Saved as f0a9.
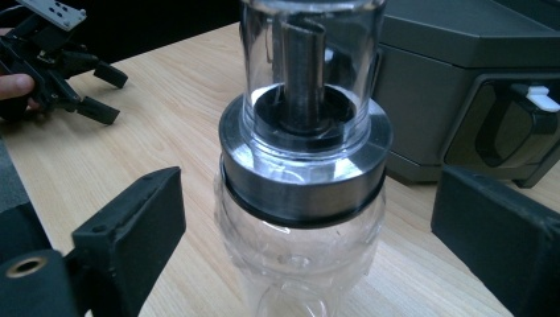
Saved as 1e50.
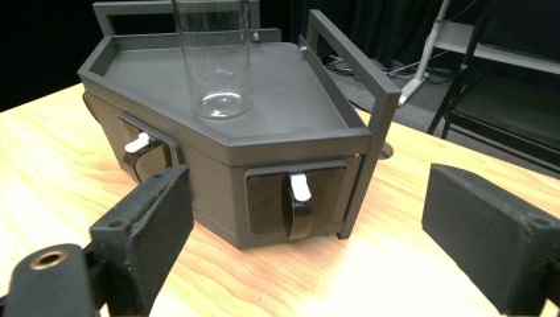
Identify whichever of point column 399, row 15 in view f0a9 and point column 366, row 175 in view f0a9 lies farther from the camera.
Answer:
Point column 399, row 15 in view f0a9
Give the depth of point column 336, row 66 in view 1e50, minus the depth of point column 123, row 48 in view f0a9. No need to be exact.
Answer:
30 inches
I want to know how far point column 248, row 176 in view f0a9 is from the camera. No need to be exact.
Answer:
Roughly 3 inches
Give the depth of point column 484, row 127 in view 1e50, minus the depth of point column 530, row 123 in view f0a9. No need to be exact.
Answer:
26 inches
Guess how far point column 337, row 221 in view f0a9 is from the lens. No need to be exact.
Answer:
Roughly 3 inches
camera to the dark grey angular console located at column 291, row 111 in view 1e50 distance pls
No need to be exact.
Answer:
Roughly 11 inches
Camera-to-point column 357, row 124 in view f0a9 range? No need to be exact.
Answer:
Roughly 3 inches
